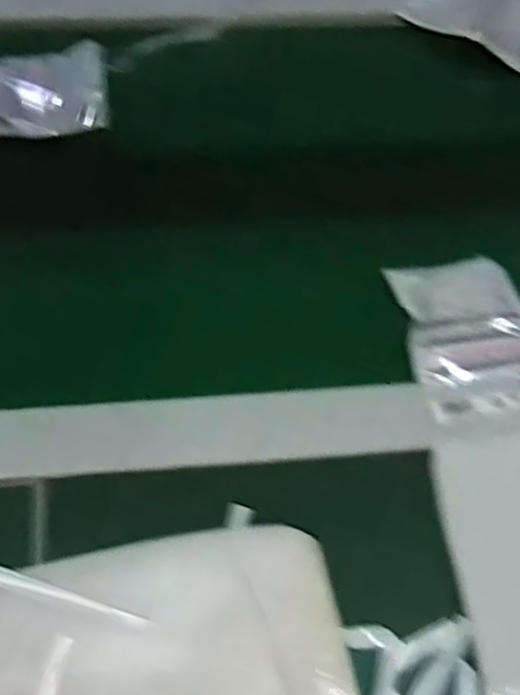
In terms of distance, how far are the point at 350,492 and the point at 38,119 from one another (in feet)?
1.293

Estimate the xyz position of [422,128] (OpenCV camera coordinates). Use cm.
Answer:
(18.3, -24.0, 84.4)

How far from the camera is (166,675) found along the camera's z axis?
386 millimetres

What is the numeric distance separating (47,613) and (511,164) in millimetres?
694

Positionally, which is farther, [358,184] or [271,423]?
[358,184]

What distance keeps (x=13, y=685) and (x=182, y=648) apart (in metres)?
0.096

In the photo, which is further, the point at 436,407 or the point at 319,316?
the point at 319,316

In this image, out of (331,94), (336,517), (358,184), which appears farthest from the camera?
(331,94)

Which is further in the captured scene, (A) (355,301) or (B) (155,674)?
(A) (355,301)

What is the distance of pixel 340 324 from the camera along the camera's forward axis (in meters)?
0.626

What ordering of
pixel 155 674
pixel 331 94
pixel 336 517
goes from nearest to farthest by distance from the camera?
pixel 155 674, pixel 336 517, pixel 331 94

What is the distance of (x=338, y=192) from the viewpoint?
616 mm

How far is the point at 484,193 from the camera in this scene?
848mm

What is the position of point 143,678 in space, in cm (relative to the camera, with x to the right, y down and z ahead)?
(-6.6, 18.8, 38.4)

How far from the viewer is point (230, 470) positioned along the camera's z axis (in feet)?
1.550

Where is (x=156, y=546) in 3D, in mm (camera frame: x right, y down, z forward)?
(-62, 119, 413)

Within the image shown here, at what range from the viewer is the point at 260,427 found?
48.8 cm

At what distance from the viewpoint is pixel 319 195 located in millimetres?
616

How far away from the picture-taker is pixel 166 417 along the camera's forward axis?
490 mm

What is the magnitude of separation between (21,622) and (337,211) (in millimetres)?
406

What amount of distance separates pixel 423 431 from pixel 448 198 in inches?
17.64

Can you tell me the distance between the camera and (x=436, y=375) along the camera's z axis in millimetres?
509
